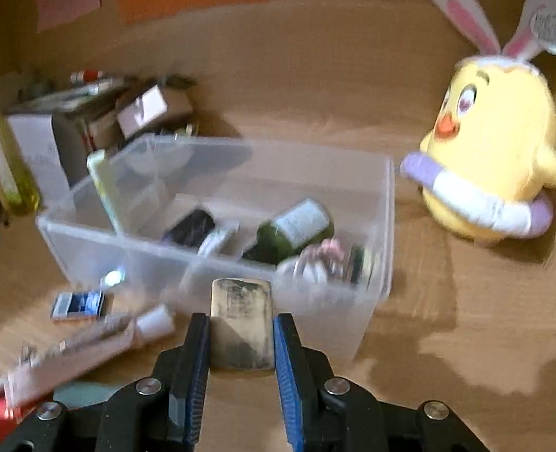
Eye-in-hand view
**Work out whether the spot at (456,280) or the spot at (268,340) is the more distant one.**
the spot at (456,280)

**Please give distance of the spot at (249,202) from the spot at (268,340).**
about 9.2 inches

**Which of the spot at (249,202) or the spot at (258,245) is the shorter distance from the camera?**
the spot at (258,245)

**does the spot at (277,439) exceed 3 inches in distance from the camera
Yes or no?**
yes

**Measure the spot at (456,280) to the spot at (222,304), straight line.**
about 8.7 inches

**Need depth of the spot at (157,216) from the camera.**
about 13.3 inches

